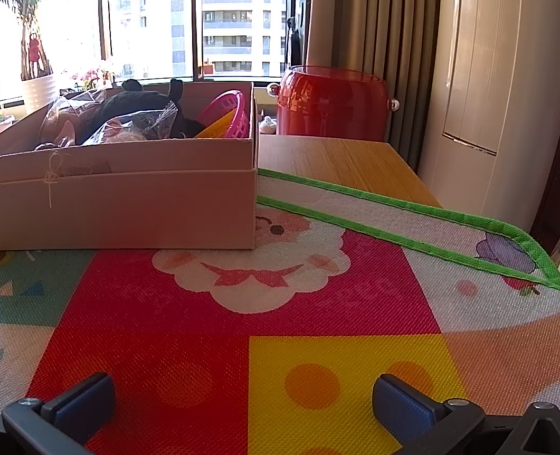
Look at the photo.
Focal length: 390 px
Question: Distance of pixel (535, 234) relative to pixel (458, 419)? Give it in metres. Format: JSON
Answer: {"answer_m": 1.095}

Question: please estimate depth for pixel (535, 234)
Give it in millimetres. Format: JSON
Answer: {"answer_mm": 937}

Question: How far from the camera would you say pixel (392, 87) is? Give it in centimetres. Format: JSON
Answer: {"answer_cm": 104.9}

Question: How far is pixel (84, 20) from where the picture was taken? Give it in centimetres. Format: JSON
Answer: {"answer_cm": 248.3}

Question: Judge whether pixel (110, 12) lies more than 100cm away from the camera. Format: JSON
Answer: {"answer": true}

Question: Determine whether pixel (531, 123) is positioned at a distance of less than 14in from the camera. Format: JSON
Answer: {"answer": false}

